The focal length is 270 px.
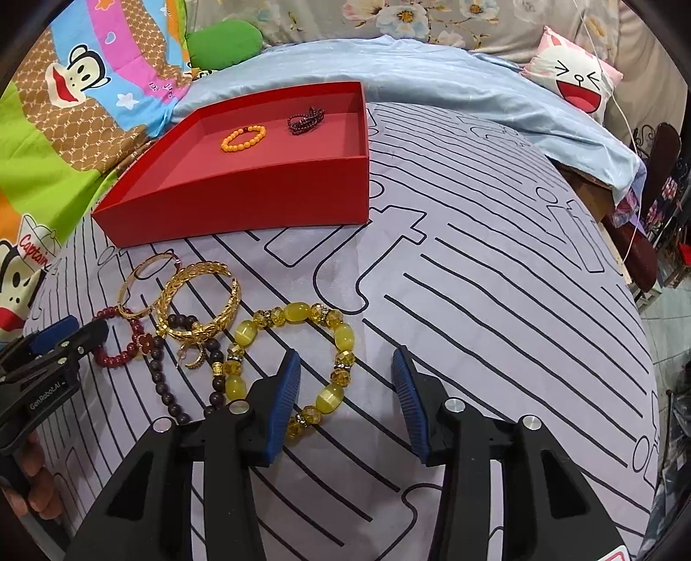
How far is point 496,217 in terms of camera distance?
0.176 meters

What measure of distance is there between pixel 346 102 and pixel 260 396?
354 millimetres

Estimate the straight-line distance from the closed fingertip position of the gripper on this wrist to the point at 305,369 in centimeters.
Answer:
2.2

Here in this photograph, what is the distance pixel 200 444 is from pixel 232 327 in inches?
3.39

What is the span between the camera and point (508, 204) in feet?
0.606

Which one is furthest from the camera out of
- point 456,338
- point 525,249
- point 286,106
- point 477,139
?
point 286,106

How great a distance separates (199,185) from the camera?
14.1 cm

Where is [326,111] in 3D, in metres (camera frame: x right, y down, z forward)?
(-0.027, -0.241, 0.302)

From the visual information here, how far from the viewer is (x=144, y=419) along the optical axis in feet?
0.360

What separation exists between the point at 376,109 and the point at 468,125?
12.9 centimetres

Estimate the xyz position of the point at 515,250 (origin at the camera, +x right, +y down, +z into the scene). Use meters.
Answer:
(0.117, -0.028, 0.157)

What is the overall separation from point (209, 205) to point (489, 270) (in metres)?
0.186

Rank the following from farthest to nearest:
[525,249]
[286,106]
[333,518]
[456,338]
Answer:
[286,106]
[525,249]
[456,338]
[333,518]

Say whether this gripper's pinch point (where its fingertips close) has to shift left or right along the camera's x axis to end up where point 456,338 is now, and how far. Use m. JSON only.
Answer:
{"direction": "right", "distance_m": 0.055}

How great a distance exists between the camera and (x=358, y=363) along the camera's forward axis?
0.415 ft

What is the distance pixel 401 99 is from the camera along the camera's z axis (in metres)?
0.385

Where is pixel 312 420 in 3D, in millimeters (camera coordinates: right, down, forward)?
(-15, 58, 108)

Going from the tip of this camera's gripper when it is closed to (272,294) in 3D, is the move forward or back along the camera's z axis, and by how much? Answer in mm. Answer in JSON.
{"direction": "forward", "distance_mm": 22}

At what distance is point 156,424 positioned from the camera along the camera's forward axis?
6.1 cm

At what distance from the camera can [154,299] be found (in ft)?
0.509

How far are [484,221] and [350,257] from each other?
104mm

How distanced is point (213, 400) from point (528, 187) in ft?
0.981

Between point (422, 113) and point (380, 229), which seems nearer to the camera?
point (380, 229)

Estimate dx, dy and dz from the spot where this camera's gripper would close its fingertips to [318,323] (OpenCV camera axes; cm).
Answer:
(-1.6, -1.9, 1.0)

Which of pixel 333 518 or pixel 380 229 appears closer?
pixel 333 518

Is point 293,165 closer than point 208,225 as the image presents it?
Yes

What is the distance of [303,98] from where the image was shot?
0.285 meters
